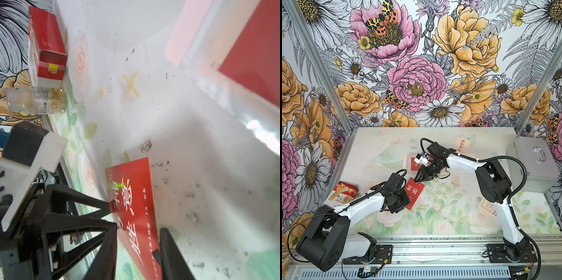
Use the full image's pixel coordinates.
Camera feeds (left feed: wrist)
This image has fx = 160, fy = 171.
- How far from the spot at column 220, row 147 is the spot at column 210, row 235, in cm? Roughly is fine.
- 6 centimeters.
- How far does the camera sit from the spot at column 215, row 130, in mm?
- 102 millimeters.
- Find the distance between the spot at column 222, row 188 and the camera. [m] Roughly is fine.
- 0.10 meters.
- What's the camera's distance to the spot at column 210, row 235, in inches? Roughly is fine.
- 4 inches.
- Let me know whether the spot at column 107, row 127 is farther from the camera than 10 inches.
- No.
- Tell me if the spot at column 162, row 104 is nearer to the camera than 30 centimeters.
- Yes.
